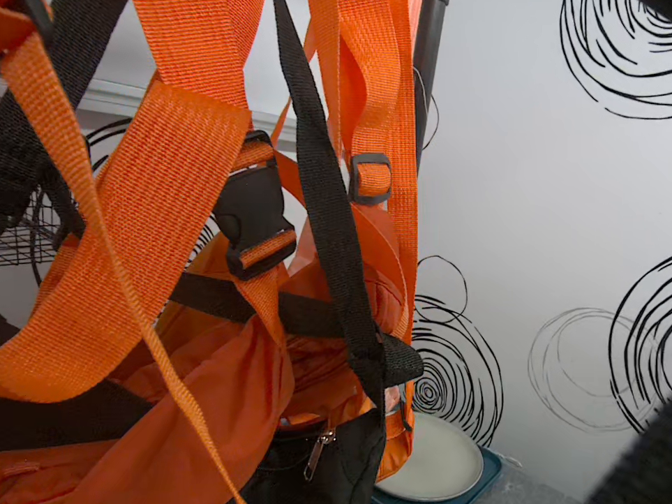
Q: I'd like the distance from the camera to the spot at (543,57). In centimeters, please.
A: The distance between the lens and the spot at (543,57) is 67.9 centimeters.
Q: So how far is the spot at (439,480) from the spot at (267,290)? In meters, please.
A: From the spot at (439,480) to the spot at (267,290) it is 0.473 meters.
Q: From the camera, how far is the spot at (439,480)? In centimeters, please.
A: In camera coordinates, the spot at (439,480) has a depth of 62.5 centimeters.
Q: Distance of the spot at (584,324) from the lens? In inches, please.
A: The camera sees the spot at (584,324) at a depth of 25.6 inches.
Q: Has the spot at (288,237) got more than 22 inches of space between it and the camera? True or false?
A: False.
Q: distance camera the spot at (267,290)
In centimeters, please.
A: In camera coordinates, the spot at (267,290) has a depth of 29.5 centimeters.
